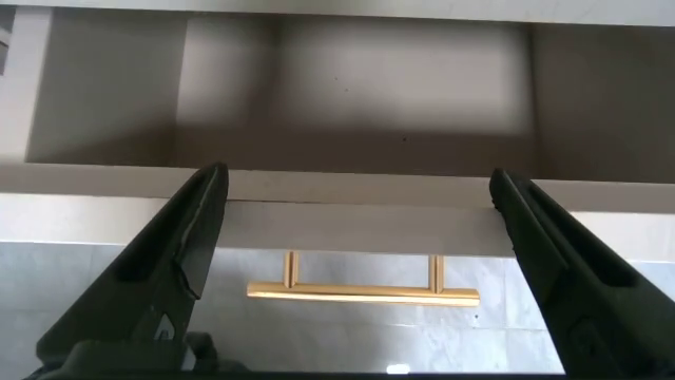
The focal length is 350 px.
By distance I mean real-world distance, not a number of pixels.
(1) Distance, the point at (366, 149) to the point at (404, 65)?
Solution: 9.4 centimetres
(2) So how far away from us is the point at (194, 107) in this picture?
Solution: 31.1 centimetres
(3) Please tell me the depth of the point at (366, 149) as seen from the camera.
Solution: 30.2 centimetres
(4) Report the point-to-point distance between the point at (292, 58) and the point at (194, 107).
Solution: 10.0 centimetres
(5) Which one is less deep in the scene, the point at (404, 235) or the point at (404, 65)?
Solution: the point at (404, 235)
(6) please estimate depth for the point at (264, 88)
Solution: 31.5 centimetres
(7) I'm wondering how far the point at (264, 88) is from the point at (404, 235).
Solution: 23.1 centimetres
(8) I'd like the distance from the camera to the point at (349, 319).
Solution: 63.8 centimetres
